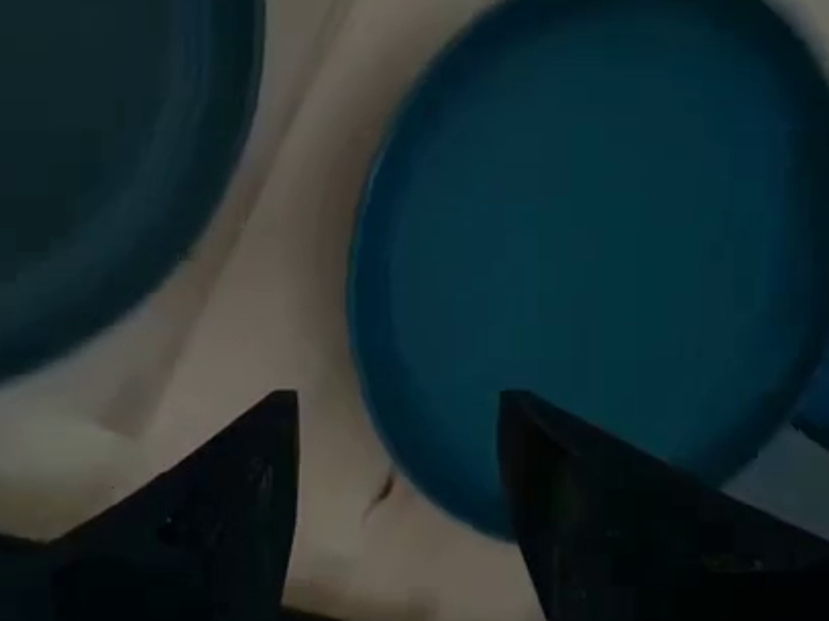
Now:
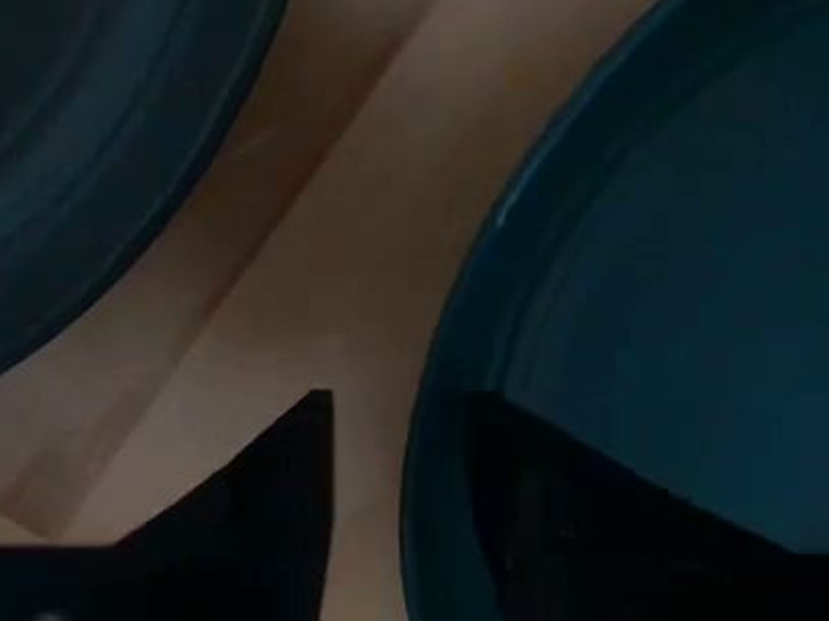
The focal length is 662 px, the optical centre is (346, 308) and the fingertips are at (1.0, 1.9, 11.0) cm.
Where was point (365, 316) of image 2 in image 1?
[300, 255]
